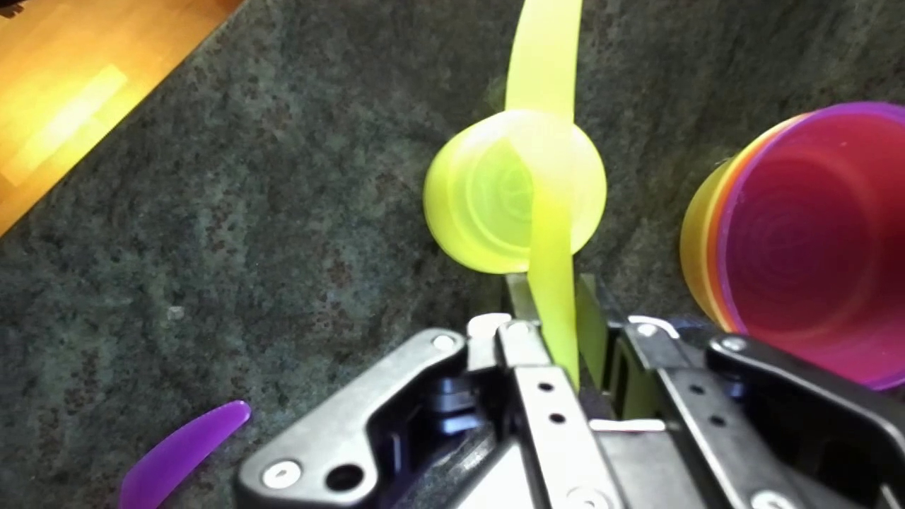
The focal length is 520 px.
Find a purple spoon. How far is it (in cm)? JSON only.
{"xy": [177, 453], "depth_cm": 26.1}
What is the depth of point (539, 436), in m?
0.084
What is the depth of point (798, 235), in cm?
25.9
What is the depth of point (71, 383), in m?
0.258
